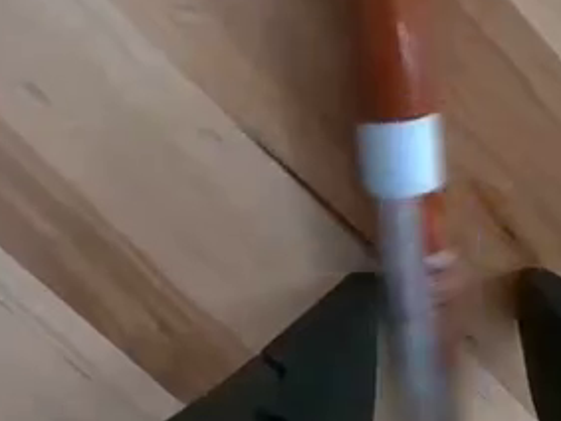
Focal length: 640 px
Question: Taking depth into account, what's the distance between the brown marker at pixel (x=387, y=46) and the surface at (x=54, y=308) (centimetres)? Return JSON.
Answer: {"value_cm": 6.6}

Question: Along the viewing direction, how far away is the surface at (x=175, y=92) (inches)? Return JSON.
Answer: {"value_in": 3.8}

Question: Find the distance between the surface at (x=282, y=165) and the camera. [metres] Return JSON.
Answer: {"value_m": 0.098}

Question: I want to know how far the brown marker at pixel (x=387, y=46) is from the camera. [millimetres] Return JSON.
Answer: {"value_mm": 86}

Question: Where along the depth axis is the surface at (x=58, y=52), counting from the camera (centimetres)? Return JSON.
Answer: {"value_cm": 9.6}

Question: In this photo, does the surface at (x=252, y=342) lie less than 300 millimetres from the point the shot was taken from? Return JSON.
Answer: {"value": true}

